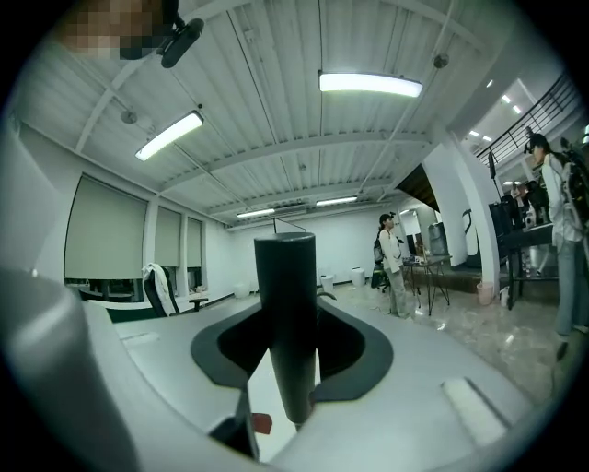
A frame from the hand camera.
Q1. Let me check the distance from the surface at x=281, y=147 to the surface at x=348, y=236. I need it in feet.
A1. Around 12.4 ft, point to point.

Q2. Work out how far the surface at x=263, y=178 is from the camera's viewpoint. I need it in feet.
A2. It's 9.7 ft away.

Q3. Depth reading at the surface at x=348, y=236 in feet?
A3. About 15.6 ft from the camera.

